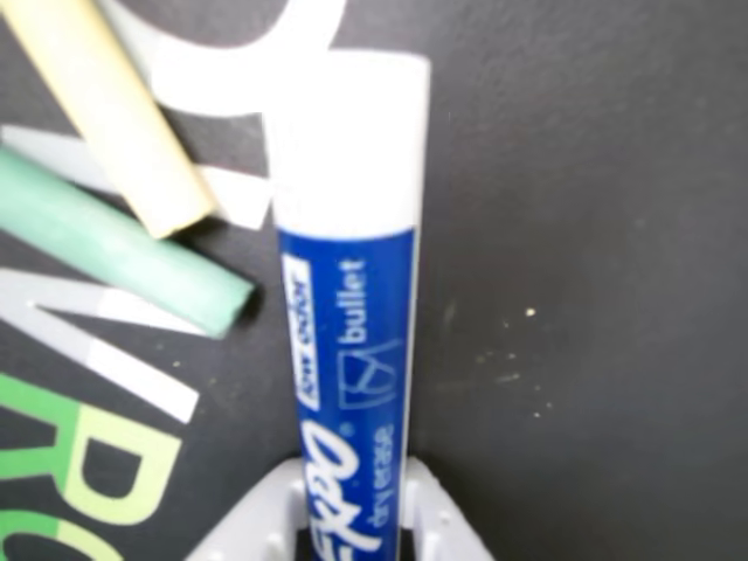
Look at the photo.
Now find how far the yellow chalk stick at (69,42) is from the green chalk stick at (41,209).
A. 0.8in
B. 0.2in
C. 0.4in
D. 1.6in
A
